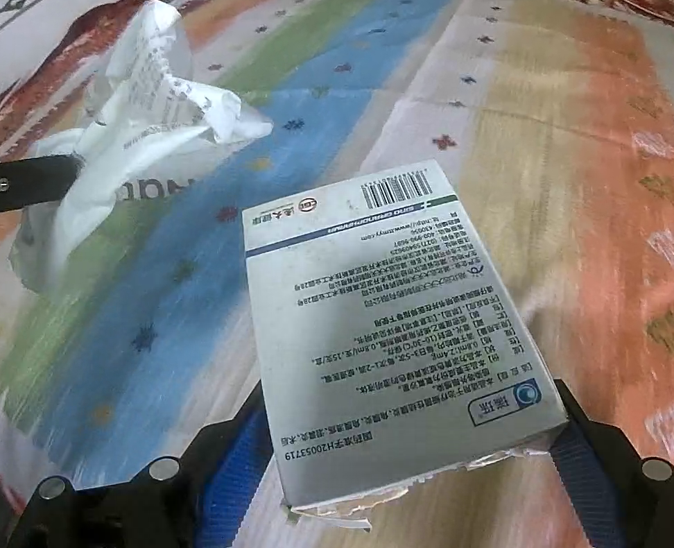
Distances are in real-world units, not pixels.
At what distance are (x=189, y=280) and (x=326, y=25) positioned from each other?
0.441 metres

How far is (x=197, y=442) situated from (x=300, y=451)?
2.4cm

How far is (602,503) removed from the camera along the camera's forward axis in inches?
2.43

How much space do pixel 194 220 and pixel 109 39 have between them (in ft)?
2.415

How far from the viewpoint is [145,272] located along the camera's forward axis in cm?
30.4

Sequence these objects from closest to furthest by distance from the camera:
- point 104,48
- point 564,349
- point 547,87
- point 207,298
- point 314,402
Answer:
point 314,402 < point 564,349 < point 207,298 < point 547,87 < point 104,48

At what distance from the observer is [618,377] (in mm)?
198

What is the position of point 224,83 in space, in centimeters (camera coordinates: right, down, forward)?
(-14.5, -22.9, 47.3)

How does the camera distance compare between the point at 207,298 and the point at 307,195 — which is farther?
the point at 207,298

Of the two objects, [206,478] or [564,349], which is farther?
[564,349]

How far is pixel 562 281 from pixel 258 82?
39.2 cm

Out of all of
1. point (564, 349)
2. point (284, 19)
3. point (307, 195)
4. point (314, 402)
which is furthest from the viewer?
point (284, 19)

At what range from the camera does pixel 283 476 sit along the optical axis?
0.295 feet

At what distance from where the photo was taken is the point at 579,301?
0.232m

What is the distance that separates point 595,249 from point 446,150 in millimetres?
143

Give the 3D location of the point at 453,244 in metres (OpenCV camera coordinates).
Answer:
(0.033, -0.008, 0.117)

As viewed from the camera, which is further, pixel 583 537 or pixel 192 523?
pixel 583 537

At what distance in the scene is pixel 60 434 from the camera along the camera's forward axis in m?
0.233

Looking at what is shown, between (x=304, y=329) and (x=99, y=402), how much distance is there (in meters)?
0.213

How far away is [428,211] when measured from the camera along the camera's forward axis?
12.6 centimetres

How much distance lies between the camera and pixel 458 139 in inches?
13.23

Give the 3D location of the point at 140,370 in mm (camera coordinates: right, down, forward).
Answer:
(-130, 61, 252)

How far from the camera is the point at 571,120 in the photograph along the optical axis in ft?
1.093
